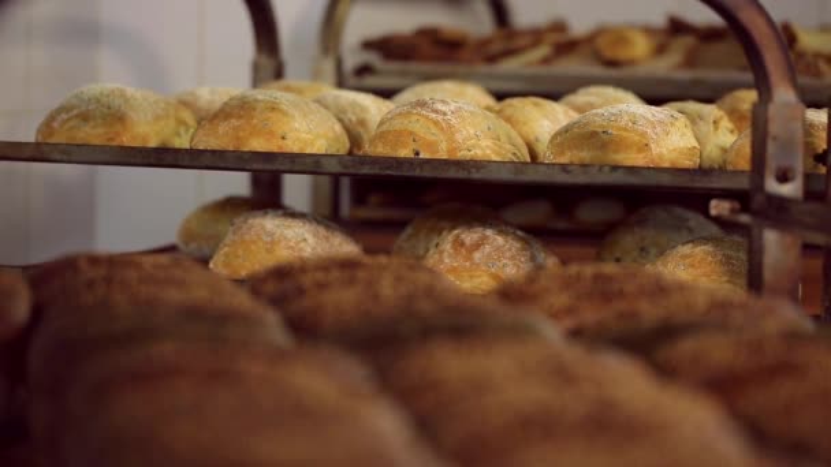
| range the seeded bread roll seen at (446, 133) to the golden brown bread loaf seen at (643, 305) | 53.2 centimeters |
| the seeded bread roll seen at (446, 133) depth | 160.1 centimeters |
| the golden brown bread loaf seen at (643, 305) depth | 109.9 centimeters |
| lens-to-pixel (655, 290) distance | 112.6 centimeters |
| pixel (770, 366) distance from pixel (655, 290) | 14.5 centimeters |
